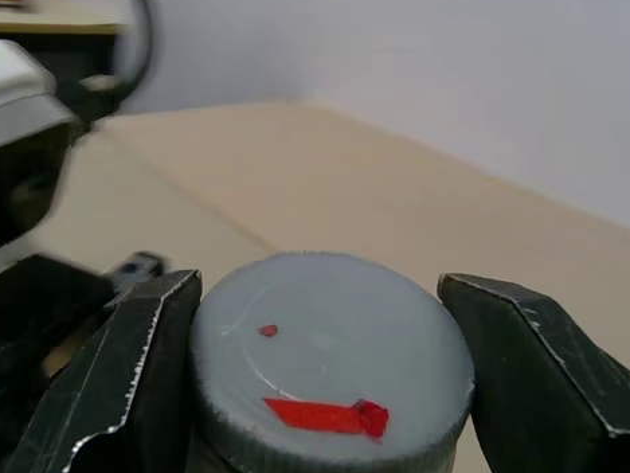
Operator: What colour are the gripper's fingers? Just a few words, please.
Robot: Black or very dark
Operator: Looking at this photo, what's the depth of the spot at pixel <320, 442>, in m? Use a full sentence.
Robot: The spot at pixel <320, 442> appears at a camera distance of 0.070 metres.
Operator: which is deeper the spot at pixel <6, 374> or the spot at pixel <157, 380>
Use a full sentence.
Robot: Of the spot at pixel <6, 374> and the spot at pixel <157, 380>, the camera is farther from the spot at pixel <6, 374>.
Operator: is the spot at pixel <194, 387> more distant from the lens than the spot at pixel <54, 96>
Robot: No.
Operator: Give the depth of the lid @ <332, 366> relative to the camera. Give it in m. Use a full sentence.
Robot: The lid @ <332, 366> lies at roughly 0.081 metres from the camera.
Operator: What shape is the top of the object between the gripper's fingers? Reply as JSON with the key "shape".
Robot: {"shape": "round"}
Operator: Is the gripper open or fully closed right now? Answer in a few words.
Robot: Open, around an object
